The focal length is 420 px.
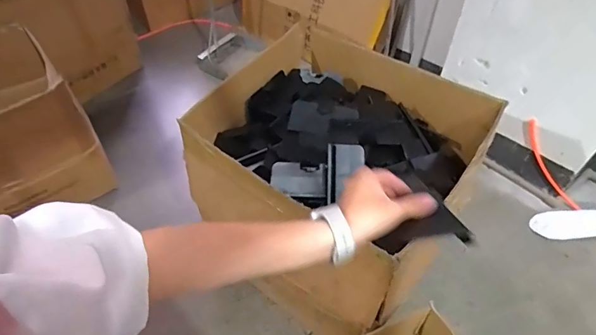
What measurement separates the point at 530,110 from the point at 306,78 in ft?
2.331

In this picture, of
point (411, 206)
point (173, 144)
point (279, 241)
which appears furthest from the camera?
point (173, 144)

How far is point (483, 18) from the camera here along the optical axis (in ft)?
4.197

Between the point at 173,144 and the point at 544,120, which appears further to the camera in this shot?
the point at 173,144

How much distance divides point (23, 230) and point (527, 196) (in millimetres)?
1493

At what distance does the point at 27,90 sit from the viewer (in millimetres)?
1389

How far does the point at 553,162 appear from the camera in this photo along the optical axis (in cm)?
137.7

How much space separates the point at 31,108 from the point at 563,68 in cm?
144.3

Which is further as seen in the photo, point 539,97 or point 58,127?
point 539,97

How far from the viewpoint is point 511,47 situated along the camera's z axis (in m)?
1.299

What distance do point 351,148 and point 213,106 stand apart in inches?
13.70

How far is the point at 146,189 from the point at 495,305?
1.172 metres

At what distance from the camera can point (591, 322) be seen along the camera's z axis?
1.170 metres

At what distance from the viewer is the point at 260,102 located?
42.19 inches

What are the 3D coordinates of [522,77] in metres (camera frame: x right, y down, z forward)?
(0.671, -0.269, 1.308)

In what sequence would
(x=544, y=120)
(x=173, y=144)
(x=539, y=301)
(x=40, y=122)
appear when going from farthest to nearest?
1. (x=173, y=144)
2. (x=544, y=120)
3. (x=539, y=301)
4. (x=40, y=122)

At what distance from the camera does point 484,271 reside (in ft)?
4.095

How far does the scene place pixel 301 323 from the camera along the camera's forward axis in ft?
3.760

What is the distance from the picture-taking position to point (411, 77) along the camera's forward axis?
1.092 m

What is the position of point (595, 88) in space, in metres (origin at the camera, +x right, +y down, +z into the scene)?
(0.836, -0.223, 1.245)

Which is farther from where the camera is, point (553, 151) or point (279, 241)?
point (553, 151)

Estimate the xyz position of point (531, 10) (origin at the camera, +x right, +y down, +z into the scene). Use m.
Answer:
(0.640, -0.432, 1.207)

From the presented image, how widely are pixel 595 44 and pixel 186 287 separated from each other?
4.118 ft
